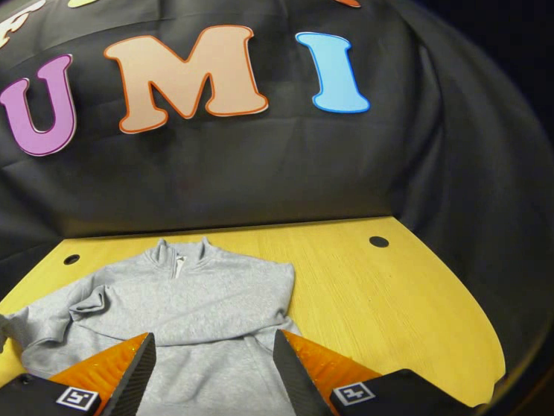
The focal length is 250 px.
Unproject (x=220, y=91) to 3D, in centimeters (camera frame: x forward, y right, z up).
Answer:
(49.5, -11.0, 31.6)

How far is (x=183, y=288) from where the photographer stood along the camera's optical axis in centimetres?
39.1

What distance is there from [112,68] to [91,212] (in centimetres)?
45.6

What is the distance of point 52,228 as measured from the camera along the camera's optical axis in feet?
1.620

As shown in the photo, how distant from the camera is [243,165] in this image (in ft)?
1.882

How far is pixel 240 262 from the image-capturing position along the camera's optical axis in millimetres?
458

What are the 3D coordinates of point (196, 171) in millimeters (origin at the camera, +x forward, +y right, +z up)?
(554, -191, 106)

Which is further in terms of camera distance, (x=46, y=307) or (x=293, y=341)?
(x=46, y=307)

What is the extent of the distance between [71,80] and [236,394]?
0.790m

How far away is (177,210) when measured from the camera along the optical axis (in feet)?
1.905

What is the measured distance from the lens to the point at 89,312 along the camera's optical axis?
0.293 meters

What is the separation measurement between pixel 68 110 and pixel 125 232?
430 mm

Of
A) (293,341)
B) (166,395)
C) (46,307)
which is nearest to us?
(293,341)

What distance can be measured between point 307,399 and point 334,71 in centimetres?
72.4

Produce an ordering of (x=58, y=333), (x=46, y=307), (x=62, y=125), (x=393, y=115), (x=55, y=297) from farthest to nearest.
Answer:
1. (x=393, y=115)
2. (x=62, y=125)
3. (x=55, y=297)
4. (x=46, y=307)
5. (x=58, y=333)

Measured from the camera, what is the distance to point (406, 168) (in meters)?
0.700

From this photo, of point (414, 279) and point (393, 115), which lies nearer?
point (414, 279)

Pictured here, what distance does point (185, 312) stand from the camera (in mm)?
320

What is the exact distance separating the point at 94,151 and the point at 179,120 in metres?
0.237

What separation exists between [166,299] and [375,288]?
1.301 ft

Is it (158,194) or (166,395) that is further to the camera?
(158,194)

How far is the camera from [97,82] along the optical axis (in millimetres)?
378

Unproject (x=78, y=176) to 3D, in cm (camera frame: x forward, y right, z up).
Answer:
(46.9, -50.8, 11.8)
